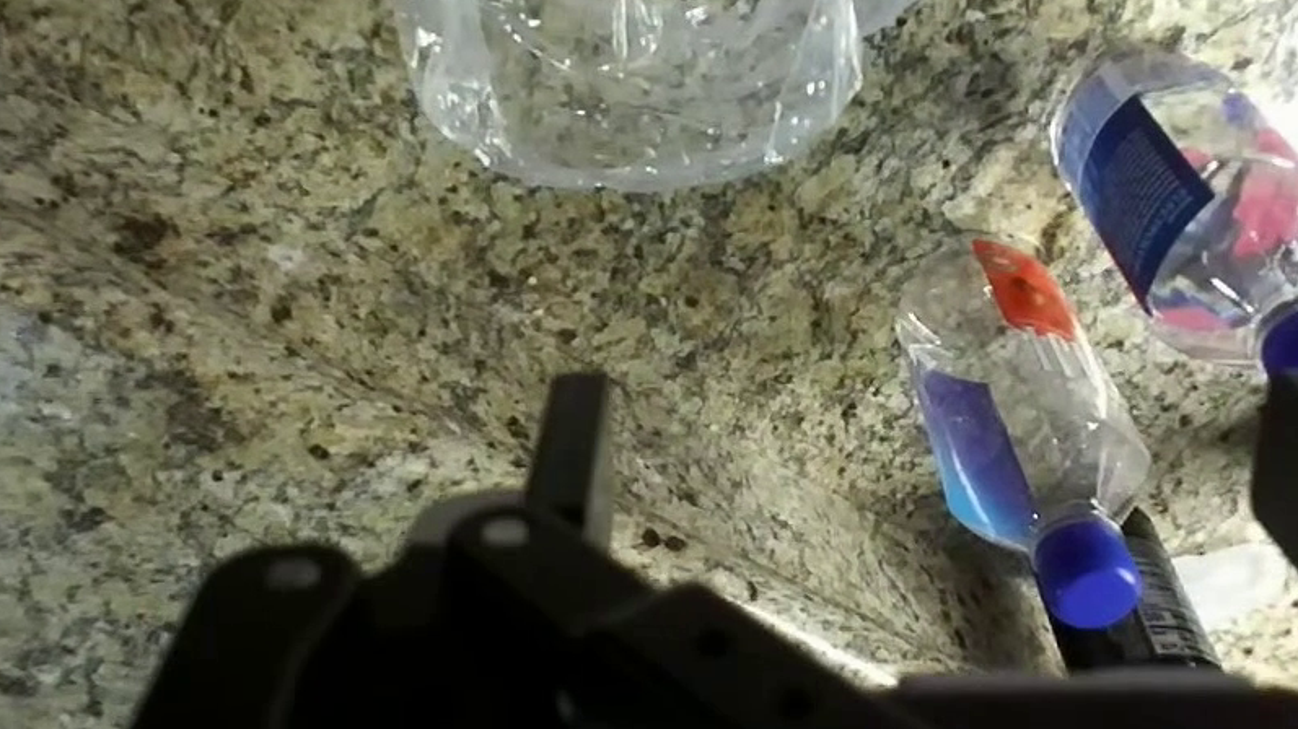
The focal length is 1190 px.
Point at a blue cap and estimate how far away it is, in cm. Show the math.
Position in the image: (1083, 565)
Edge pixels: (1063, 522), (1109, 625)
Apparent size = √((1109 − 1063)² + (625 − 522)²) = 113 px
Actual size ≈ 3.6 cm
Distance = focal length × actual size / apparent size = 1190 × 3.6 / 113 = 37.9 cm
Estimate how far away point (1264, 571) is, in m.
0.642
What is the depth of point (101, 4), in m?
0.440
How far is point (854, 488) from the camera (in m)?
0.597
